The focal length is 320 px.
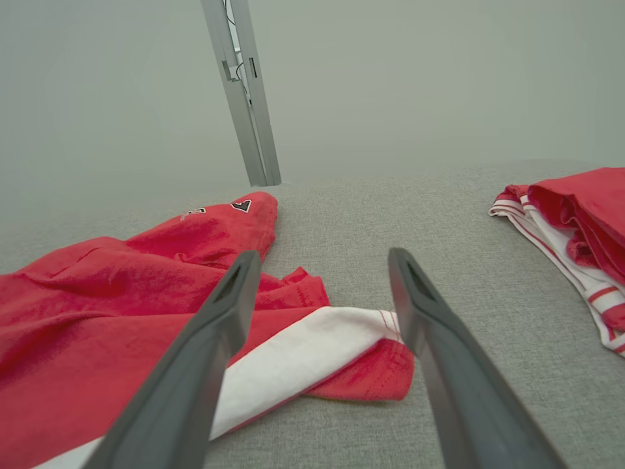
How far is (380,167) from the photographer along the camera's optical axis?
2.349 ft

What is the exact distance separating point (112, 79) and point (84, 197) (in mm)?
319

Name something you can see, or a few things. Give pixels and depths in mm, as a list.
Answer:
- leg hem [377, 372]: 174 mm

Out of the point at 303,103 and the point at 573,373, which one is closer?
the point at 573,373

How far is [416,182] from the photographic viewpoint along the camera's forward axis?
0.395m

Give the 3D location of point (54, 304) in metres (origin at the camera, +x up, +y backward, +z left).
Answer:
(-0.046, -0.208, 0.169)

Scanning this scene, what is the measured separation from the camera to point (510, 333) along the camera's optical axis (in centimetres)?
20.1

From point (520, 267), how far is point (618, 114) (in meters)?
0.660

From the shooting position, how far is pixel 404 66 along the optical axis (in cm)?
60.6

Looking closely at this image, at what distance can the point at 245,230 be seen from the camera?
0.259 m

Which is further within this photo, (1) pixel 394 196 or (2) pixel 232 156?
(2) pixel 232 156

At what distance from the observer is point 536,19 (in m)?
0.554

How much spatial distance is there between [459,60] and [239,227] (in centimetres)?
57.3

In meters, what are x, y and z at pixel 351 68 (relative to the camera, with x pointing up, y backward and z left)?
(0.316, -0.612, -0.075)

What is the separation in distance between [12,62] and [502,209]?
91.0 centimetres

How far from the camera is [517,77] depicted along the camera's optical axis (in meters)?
0.608

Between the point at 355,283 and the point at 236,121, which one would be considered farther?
the point at 236,121

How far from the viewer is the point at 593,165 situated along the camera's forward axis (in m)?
0.401
